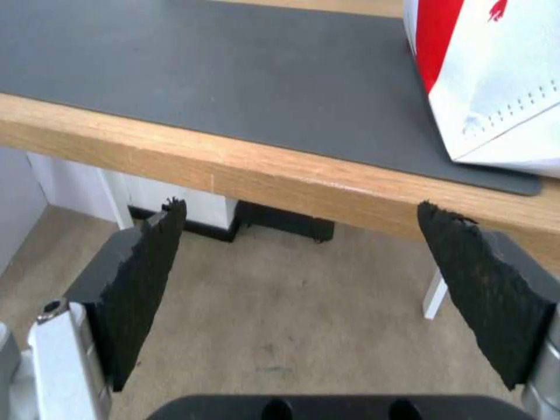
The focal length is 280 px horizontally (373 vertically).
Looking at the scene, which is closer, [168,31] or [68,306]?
[68,306]

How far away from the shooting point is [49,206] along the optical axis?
4.574ft

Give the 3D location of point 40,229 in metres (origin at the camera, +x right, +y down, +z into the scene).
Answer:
(-1.103, 0.051, 1.299)

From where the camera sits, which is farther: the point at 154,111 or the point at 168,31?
the point at 168,31

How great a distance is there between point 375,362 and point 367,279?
0.273 meters

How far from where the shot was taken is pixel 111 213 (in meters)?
1.320

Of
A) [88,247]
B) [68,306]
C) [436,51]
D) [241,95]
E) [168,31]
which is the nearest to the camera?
[68,306]

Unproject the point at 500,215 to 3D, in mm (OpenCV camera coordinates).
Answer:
(131, 0, 170)

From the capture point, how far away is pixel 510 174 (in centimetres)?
18.9

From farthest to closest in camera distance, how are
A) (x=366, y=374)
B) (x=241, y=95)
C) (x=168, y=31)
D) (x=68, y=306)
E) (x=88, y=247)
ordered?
(x=88, y=247) → (x=366, y=374) → (x=168, y=31) → (x=241, y=95) → (x=68, y=306)

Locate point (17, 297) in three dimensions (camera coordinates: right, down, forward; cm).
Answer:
(-100.2, 23.5, 108.1)

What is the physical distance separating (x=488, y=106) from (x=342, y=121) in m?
0.102

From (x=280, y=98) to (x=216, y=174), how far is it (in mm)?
102

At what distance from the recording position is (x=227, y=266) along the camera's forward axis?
3.929 ft

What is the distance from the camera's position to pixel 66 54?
1.120 ft

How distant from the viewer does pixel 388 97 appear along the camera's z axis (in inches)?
10.80

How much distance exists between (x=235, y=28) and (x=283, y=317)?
807 millimetres

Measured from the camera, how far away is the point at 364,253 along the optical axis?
1.258 metres

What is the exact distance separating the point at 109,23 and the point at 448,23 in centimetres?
45.0

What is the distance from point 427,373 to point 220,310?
736 millimetres

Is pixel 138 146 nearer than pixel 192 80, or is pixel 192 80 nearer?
pixel 138 146

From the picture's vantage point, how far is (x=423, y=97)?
0.272 m

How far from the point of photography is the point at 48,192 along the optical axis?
141.2cm
